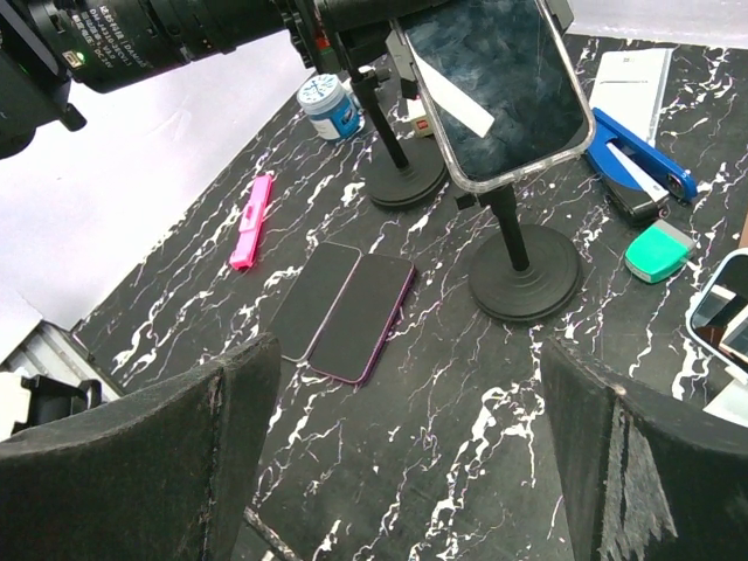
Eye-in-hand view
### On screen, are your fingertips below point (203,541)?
No.

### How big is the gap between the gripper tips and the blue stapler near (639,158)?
About 17.7 inches straight-line.

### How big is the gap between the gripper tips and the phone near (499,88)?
About 6.1 inches straight-line.

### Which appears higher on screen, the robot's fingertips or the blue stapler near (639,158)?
The blue stapler near (639,158) is higher in the 2D image.

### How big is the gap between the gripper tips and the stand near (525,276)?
About 14.0 inches straight-line.

